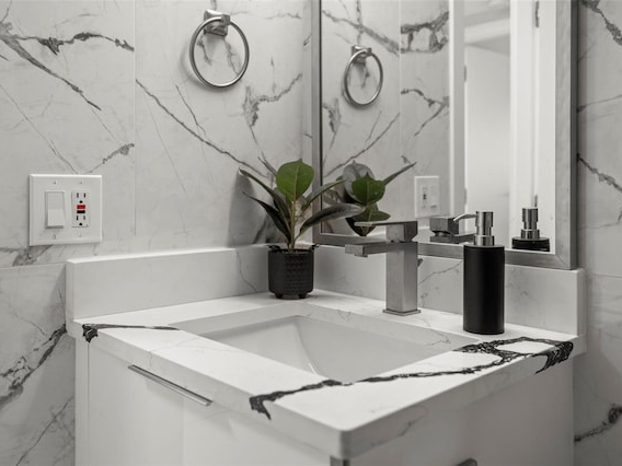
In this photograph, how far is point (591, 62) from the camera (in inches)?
39.6

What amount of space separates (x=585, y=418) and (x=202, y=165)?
922 mm

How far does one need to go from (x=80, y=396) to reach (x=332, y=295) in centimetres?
58

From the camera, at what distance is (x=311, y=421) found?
648mm

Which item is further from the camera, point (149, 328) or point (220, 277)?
point (220, 277)

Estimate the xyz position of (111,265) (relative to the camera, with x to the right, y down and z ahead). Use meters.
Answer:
(-0.40, 0.06, 1.19)

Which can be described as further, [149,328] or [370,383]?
[149,328]

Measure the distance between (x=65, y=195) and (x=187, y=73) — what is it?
0.38m

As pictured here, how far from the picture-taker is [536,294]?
105 cm

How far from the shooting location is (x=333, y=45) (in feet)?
4.79

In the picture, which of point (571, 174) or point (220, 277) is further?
point (220, 277)

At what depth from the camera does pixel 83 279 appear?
45.3 inches

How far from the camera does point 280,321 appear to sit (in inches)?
51.1

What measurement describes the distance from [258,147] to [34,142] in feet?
1.68

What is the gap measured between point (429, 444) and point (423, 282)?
0.51 metres

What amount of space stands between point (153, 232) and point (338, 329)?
45cm

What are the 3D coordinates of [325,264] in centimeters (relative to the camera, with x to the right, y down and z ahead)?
(4, 8, 145)

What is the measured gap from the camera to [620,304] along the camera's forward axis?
983 mm

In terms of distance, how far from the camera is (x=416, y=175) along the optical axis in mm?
1274

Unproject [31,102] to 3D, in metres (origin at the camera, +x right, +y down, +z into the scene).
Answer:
(-0.52, -0.24, 1.11)

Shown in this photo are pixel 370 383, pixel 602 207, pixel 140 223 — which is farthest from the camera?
pixel 140 223

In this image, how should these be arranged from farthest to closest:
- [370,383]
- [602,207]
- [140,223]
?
[140,223], [602,207], [370,383]

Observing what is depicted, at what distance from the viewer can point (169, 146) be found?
4.24 ft
